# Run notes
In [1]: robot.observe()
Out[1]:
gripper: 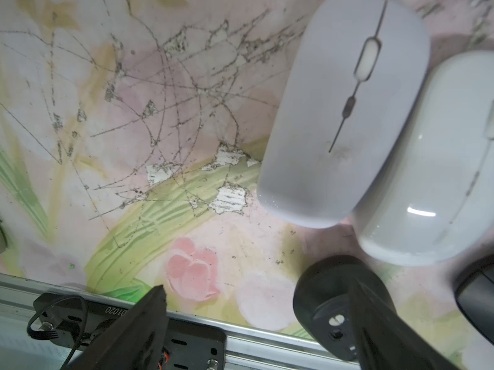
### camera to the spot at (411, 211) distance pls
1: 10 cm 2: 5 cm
1

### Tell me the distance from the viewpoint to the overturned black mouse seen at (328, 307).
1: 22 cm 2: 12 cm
2

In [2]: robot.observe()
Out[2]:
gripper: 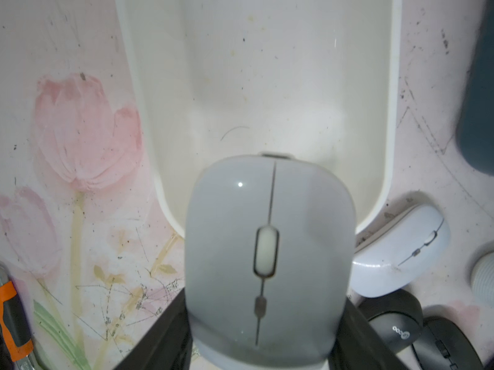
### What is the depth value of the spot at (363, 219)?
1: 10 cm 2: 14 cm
2

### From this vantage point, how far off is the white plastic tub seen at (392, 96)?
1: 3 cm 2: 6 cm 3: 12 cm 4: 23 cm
3

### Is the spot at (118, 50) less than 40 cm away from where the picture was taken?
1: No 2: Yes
2

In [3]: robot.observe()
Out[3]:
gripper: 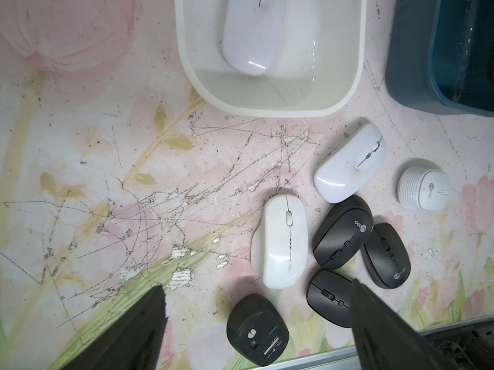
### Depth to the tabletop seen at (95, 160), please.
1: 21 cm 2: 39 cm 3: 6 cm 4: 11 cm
1

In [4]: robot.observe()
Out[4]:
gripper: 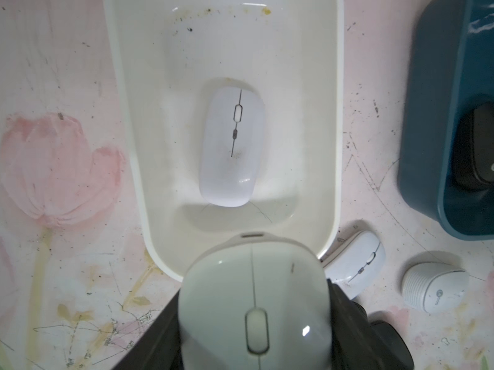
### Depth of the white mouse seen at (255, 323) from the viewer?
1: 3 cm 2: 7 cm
2

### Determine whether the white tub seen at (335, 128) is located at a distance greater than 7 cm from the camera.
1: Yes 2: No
1

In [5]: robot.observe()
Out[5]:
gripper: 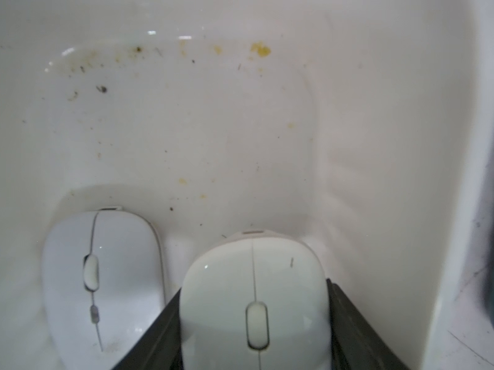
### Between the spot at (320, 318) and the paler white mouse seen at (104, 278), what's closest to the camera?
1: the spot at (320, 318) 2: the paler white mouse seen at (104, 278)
1

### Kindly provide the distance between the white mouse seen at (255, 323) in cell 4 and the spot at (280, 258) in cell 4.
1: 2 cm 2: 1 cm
1

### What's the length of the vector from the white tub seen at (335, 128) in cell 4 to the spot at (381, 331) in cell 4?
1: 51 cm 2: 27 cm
2

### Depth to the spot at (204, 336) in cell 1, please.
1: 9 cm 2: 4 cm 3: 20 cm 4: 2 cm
3

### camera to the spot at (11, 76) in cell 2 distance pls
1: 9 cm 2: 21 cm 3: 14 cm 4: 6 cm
2

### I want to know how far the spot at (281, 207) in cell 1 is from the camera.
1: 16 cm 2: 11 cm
2

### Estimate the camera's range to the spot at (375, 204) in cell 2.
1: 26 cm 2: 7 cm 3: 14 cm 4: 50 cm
3

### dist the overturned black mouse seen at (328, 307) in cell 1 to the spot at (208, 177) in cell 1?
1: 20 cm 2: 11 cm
2

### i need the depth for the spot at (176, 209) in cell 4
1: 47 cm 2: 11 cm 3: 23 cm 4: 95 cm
3

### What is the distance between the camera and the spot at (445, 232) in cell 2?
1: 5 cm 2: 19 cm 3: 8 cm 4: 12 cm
2

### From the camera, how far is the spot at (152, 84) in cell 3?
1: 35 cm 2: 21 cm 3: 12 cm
2

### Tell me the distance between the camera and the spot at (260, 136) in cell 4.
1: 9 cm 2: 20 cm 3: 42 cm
2

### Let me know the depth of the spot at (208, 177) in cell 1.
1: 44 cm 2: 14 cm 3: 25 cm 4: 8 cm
2

